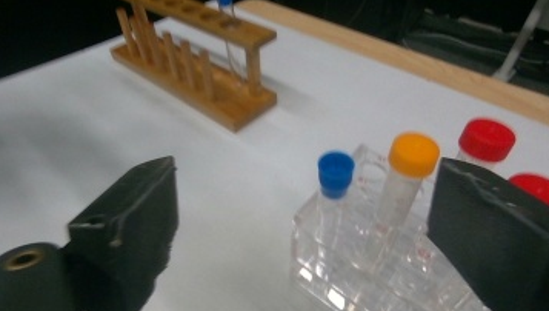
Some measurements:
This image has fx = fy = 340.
Depth reading at the spot at pixel (240, 197)?
28 cm
Between the spot at pixel (363, 20) and the spot at pixel (419, 111), which is nearer the lens?
the spot at pixel (419, 111)
Is the spot at pixel (220, 83) at less than 18 cm from the camera?
no
Guess how far the spot at pixel (474, 48) is from the lens.
173 cm
Which is nearest the camera out of the spot at pixel (183, 142) and the spot at pixel (351, 202)?
the spot at pixel (351, 202)
